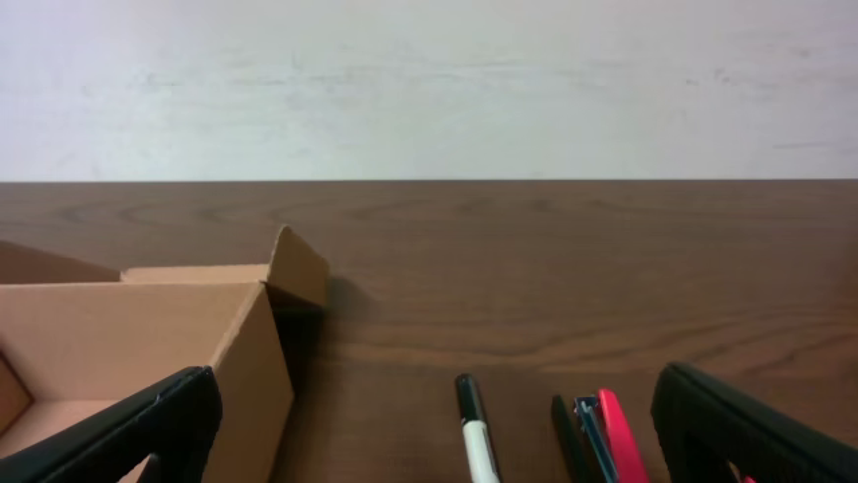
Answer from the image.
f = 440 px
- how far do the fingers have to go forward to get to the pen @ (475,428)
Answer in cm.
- Roughly 12.2cm.
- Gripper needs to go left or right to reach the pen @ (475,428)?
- Right.
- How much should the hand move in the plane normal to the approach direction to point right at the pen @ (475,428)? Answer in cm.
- 3.0cm right and 14.4cm down.
